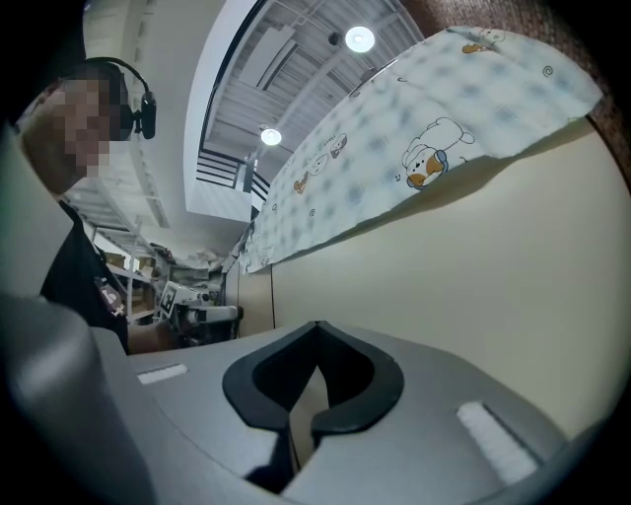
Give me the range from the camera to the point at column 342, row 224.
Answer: 0.288 meters
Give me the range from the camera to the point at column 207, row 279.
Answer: 2.542 meters
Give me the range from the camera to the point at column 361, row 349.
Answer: 0.068 meters
